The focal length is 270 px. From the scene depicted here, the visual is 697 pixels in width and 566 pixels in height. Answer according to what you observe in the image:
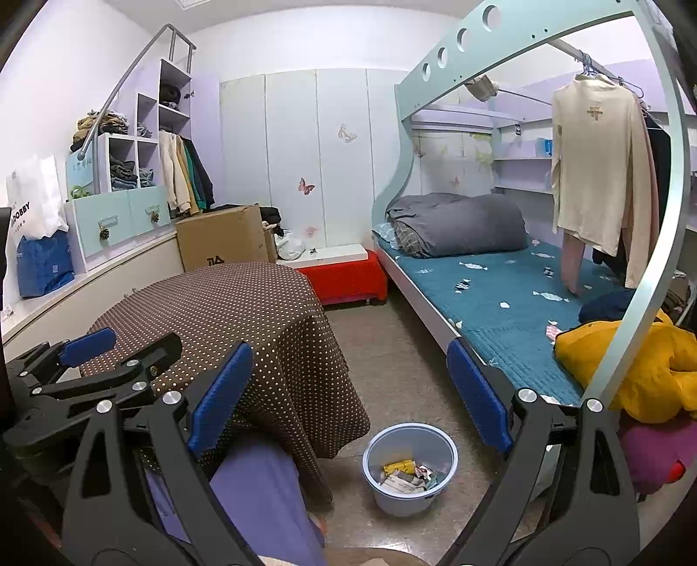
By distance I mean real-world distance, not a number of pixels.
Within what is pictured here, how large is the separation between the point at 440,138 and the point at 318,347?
206.1 centimetres

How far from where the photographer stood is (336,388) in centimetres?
50.3

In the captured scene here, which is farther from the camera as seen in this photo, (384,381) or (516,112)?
(516,112)

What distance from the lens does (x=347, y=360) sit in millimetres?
1369

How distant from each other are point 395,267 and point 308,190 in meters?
0.913

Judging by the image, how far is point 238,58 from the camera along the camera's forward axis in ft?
5.069

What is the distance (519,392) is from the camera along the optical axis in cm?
6.8

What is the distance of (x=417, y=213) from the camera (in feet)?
5.329

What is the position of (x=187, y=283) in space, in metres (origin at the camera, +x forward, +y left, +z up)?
(0.643, 0.446, -0.040)

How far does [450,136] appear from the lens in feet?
6.360

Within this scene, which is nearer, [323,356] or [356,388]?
[323,356]

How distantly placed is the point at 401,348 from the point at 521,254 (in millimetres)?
946

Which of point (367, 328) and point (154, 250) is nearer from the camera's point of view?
point (154, 250)

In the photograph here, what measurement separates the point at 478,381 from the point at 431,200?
1.946 meters

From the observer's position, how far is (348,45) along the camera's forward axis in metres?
1.626

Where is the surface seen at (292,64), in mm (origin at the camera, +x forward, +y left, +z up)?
(1638, 454, 1609)

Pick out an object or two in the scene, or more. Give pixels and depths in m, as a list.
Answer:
- pale blue trash bin (411, 466): 0.649 m

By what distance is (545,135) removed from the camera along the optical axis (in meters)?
1.385
